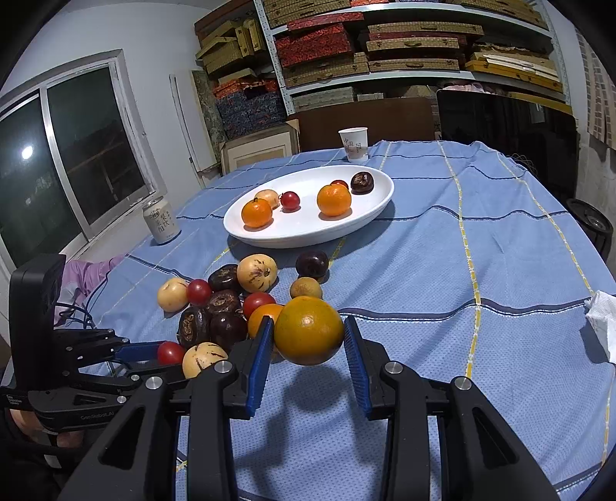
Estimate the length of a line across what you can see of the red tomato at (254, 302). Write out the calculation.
True size ~ 2.8 cm
Opposite edges: (242, 310), (269, 294)
Apparent size = sqrt((269 - 242)**2 + (310 - 294)**2) = 31 px
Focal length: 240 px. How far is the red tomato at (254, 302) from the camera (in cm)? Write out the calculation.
Depth = focal length * true size / apparent size = 240 * 2.8 / 31 = 21.7 cm
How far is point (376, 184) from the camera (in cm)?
35.1
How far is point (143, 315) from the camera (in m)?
0.256
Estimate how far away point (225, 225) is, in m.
0.314
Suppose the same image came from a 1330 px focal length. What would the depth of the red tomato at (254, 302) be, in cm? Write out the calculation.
Depth = focal length * true size / apparent size = 1330 * 2.8 / 31 = 120.1 cm
